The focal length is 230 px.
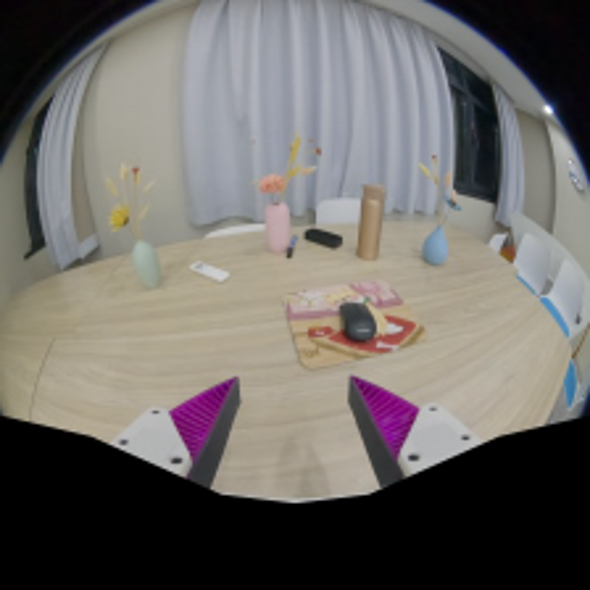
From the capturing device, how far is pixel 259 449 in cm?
24.2

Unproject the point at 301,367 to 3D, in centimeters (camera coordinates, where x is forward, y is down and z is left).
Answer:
(35.2, 11.6, -1.0)

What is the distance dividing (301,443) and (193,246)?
72.0cm

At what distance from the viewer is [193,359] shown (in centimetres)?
36.0

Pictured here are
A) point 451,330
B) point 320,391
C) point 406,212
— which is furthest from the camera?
point 406,212

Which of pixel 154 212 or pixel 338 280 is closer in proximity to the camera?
pixel 338 280

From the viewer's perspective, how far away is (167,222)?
43.29 inches

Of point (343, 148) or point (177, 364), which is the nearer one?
point (177, 364)

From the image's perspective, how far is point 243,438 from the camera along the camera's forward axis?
0.25 metres

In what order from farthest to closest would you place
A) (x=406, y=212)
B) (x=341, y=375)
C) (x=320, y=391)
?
(x=406, y=212), (x=341, y=375), (x=320, y=391)

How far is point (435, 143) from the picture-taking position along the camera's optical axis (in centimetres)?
101.3

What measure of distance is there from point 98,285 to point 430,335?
95.6cm

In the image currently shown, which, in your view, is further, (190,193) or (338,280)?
(190,193)

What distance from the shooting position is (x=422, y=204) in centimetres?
131.3

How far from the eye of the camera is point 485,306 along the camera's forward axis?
1.491ft

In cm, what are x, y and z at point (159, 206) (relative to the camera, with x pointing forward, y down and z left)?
(103.5, -47.8, 74.4)

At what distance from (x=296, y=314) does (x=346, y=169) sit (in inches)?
40.05

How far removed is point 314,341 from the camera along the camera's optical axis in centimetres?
39.3

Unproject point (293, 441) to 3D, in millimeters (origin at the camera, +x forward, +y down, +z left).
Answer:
(253, 189, 2)

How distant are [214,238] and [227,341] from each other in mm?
523

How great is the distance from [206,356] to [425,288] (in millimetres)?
523

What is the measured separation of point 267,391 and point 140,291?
46.4 cm

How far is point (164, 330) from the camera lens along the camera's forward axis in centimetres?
41.4
